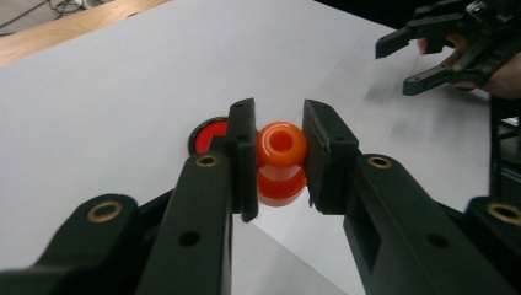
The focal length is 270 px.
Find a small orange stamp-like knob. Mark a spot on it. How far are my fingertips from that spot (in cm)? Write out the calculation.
Where the fingertips would meet: pixel (272, 136), depth ≈ 10.8 cm
Small orange stamp-like knob: pixel (280, 138), depth ≈ 10.5 cm
Forward = object depth − fingertip depth = 10.5 − 10.8 = -0.3 cm
Right of the fingertips ≈ 0.3 cm
Down from the fingertips ≈ 0.1 cm
Distance = √(forward² + right² + down²) = √((-0.3)² + 0.3² + 0.1²) = 0.4 cm
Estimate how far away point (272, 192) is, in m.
0.108
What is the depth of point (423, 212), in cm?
5.8
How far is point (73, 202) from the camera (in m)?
0.202
